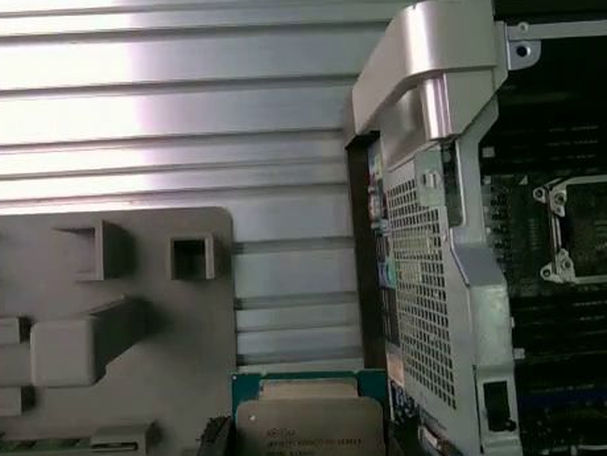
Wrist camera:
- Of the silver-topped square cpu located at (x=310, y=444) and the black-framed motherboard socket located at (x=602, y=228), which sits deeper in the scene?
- the black-framed motherboard socket
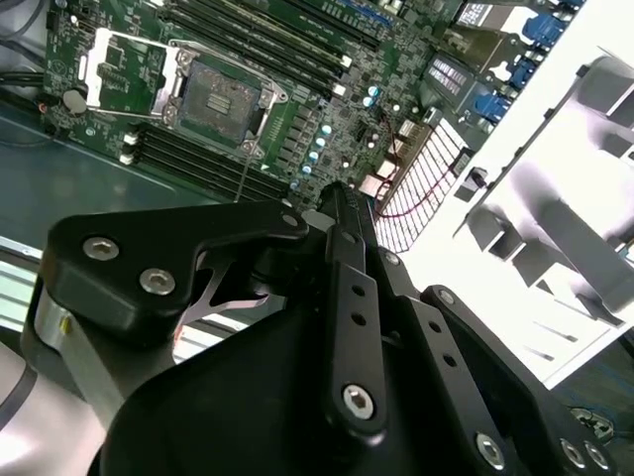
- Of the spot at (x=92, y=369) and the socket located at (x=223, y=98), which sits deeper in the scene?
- the socket located at (x=223, y=98)
